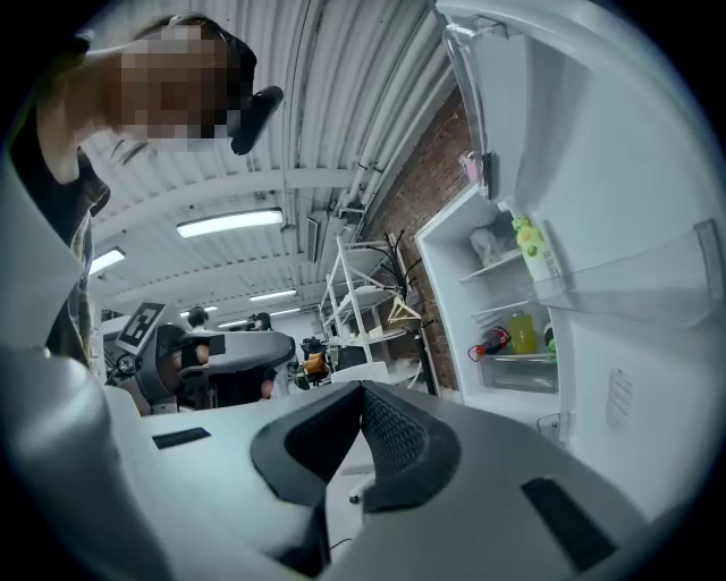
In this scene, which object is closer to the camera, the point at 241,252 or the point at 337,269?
the point at 337,269

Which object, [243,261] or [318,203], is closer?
[318,203]

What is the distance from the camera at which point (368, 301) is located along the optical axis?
2085 millimetres

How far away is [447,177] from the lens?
1.113 metres

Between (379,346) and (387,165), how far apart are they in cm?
247.7

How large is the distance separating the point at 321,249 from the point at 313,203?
35.59 inches

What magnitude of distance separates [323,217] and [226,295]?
3.625 meters

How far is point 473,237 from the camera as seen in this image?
71.5 cm

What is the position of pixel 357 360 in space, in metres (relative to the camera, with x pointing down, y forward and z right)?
(0.856, 2.076, -0.066)

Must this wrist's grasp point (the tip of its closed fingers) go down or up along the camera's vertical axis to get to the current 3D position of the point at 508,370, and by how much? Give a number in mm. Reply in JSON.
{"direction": "down", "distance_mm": 292}

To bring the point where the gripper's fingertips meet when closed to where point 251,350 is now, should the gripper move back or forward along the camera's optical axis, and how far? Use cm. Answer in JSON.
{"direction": "forward", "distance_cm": 3.0}

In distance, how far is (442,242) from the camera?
0.809m

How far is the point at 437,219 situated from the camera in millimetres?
658

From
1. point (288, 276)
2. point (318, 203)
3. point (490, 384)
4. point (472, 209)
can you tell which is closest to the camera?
point (472, 209)

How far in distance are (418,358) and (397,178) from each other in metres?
2.068

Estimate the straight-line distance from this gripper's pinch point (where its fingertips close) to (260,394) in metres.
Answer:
0.130

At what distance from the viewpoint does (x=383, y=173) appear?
1.518m

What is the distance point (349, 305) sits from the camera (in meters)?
2.064

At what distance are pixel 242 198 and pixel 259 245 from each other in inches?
44.32

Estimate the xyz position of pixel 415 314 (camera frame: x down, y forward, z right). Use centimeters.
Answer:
(13.9, 102.7, 32.5)

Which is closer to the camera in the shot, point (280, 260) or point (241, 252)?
point (241, 252)

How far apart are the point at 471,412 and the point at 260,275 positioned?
4149 millimetres

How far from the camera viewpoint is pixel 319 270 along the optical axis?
12.783 ft

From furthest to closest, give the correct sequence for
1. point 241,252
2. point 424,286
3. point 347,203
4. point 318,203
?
point 241,252 > point 318,203 > point 347,203 > point 424,286

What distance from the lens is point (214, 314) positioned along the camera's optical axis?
3588 millimetres

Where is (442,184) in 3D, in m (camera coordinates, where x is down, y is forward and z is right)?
(-0.870, 1.173, 0.642)

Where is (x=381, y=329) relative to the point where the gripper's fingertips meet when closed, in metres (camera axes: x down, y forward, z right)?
(0.293, 1.460, 0.180)
